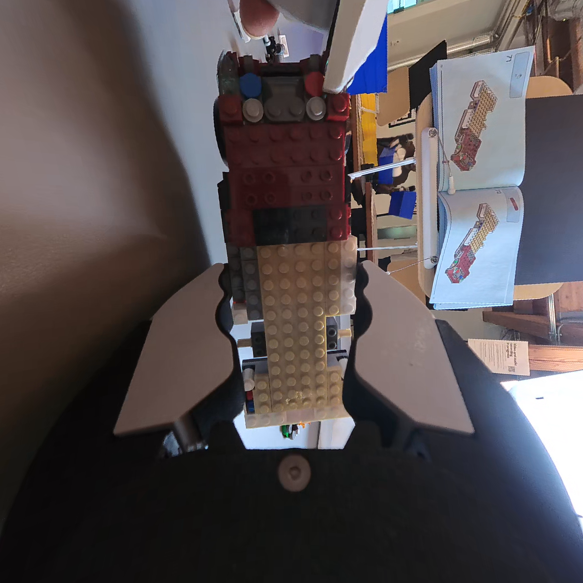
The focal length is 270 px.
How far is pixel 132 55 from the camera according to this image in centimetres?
10.1

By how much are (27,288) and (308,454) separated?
0.081 meters

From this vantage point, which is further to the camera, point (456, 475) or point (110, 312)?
point (110, 312)

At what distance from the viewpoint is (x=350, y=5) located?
0.265ft

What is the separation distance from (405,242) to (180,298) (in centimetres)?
461.4

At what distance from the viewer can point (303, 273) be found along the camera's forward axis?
12.9 cm

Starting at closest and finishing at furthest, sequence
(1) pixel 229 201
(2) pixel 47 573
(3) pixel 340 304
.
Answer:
(2) pixel 47 573 → (1) pixel 229 201 → (3) pixel 340 304

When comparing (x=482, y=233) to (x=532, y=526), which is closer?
(x=532, y=526)

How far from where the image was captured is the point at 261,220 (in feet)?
0.386

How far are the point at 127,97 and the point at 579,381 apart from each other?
747 mm

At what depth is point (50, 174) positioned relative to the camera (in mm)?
76

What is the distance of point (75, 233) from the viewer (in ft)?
0.271

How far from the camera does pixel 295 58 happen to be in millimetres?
295

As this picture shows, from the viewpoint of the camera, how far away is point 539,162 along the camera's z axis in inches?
16.00

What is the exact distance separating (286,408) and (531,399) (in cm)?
70.7

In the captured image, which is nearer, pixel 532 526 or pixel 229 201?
pixel 532 526

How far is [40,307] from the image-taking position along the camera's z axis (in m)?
0.074

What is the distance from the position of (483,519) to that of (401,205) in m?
2.427

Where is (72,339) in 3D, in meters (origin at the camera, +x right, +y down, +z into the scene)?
(-0.064, 0.014, 0.082)

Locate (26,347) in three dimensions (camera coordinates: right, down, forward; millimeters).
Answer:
(-68, 14, 72)

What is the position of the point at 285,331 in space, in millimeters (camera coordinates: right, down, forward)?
(-3, 19, 135)

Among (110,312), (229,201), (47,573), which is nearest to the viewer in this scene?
(47,573)

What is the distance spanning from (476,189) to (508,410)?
1.509 ft
